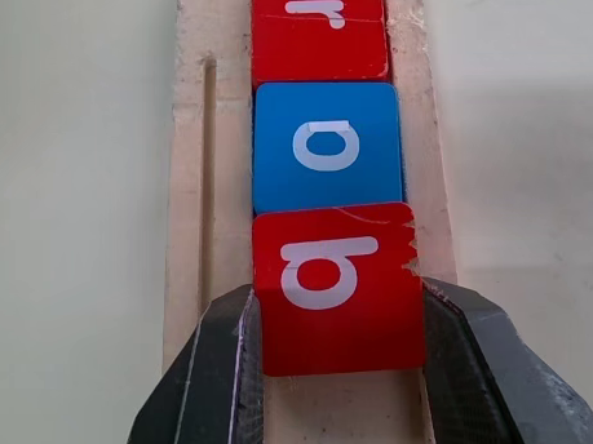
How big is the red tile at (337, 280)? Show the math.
Physical size ≈ 3.1 cm
Edge pixels: (331, 209), (345, 371)
Apparent size = sqrt((345 - 331)^2 + (371 - 209)^2) = 163 px
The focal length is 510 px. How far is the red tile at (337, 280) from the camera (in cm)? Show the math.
Distance = focal length * physical size / apparent size = 510 * 3.1 / 163 = 9.7 cm
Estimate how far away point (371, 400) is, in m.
0.103
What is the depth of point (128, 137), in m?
0.125
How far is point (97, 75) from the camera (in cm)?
13.0
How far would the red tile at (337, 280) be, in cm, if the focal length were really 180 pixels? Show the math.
Distance = focal length * physical size / apparent size = 180 * 3.1 / 163 = 3.4 cm
